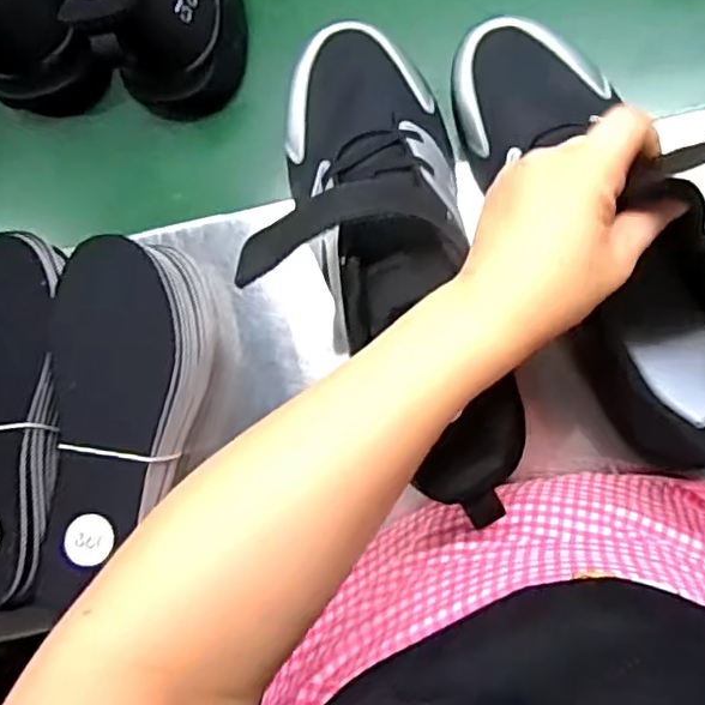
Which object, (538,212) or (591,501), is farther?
(591,501)

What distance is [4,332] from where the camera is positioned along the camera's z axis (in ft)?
1.489

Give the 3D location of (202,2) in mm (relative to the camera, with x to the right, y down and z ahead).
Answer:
(-94, -224, 449)

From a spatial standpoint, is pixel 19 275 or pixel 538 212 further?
pixel 19 275

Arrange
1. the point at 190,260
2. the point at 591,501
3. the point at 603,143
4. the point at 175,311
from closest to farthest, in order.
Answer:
the point at 603,143
the point at 591,501
the point at 175,311
the point at 190,260

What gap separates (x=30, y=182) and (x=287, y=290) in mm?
214

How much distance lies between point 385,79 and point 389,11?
0.109 meters

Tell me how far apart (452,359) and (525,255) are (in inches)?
2.03

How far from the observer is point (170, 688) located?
24.8cm

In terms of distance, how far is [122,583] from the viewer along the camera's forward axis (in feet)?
0.879

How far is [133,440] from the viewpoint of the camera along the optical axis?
434 millimetres

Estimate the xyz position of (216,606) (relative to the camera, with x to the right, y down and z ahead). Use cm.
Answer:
(-4.2, 8.2, 25.8)

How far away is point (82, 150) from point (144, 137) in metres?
0.044

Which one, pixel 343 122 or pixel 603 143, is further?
pixel 343 122

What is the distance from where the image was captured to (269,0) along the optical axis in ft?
1.608

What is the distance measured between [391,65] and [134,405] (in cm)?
24.4

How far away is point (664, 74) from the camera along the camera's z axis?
449mm

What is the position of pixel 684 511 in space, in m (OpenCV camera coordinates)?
(0.184, 0.086, 0.383)

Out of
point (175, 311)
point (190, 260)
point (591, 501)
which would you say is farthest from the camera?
point (190, 260)

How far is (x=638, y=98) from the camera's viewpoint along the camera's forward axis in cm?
45.2

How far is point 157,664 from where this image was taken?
25.0 cm

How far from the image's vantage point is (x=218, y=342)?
0.489 metres

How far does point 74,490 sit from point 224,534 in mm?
212
